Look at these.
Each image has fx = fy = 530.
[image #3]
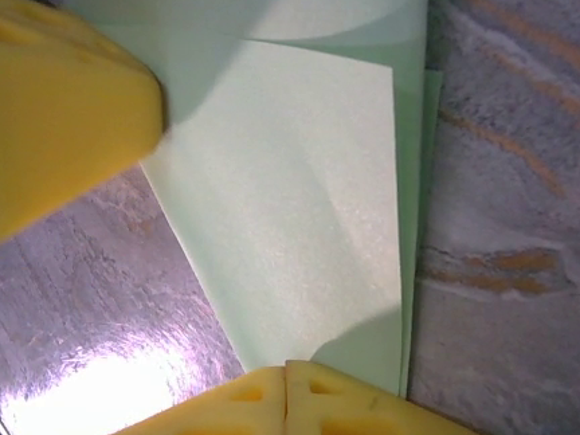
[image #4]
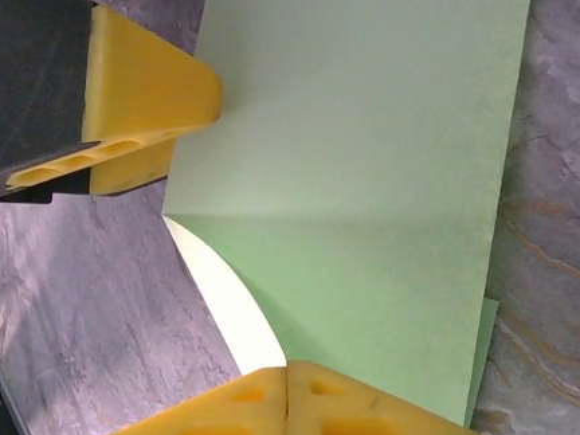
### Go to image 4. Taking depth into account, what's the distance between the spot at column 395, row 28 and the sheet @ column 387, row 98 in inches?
0.8 inches

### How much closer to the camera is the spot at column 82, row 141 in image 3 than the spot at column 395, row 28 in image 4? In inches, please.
1.9 inches

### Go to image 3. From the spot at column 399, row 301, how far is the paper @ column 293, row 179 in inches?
1.0 inches

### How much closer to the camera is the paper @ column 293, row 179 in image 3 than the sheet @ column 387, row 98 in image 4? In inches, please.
2.2 inches

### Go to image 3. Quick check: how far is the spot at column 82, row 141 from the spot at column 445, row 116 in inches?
2.4 inches

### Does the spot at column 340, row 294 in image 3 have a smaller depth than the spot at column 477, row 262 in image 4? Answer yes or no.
yes

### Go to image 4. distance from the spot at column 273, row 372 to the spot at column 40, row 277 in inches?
12.7 inches

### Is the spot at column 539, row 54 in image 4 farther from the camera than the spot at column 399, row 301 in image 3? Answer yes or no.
yes

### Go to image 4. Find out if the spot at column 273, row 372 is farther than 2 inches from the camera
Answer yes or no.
yes

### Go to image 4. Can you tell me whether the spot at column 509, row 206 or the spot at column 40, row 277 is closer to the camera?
the spot at column 509, row 206

